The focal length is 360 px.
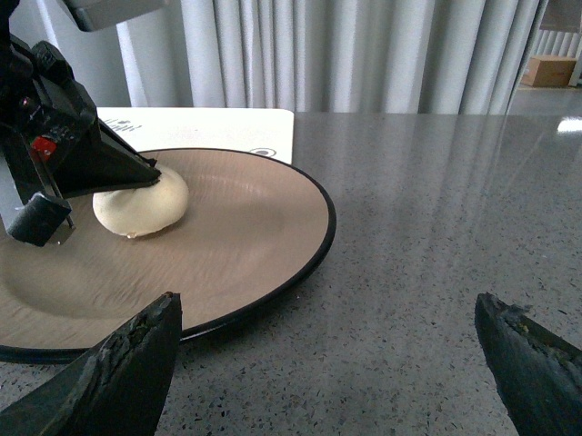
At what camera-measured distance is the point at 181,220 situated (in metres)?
0.27

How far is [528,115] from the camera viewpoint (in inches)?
24.68

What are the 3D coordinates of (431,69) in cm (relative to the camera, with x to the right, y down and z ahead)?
(25.0, -27.3, 64.1)

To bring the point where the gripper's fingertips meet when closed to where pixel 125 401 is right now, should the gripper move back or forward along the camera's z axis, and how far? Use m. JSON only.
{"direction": "back", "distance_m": 0.027}

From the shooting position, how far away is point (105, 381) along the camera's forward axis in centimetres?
6.6

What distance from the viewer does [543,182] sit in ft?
1.26

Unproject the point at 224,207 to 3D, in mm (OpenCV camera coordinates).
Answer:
(-51, -11, 277)

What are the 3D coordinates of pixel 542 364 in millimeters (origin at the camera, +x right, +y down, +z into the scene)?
(53, 30, 76)

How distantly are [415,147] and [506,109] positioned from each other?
0.933 feet

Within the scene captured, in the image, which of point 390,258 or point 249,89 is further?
point 249,89

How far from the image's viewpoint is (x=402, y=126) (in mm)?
575

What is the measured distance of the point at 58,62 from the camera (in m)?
0.18

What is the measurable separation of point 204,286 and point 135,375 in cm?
12.9

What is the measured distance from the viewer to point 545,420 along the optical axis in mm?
76

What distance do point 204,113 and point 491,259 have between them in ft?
1.57

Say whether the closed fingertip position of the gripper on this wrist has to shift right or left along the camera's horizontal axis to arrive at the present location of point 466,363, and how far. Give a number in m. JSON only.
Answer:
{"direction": "right", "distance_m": 0.081}

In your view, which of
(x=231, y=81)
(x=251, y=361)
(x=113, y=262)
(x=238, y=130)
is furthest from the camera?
(x=231, y=81)

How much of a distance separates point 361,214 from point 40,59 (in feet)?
0.81

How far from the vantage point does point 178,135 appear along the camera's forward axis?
508mm

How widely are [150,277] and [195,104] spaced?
512 mm

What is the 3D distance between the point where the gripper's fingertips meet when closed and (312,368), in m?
0.10

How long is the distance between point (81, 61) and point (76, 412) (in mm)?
711

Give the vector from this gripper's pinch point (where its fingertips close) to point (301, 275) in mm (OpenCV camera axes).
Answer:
(-3, 3, 70)

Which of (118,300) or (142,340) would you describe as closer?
(142,340)

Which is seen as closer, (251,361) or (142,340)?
(142,340)

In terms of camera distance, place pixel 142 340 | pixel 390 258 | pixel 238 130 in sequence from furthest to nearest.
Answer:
pixel 238 130
pixel 390 258
pixel 142 340

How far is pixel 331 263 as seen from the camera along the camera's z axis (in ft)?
0.84
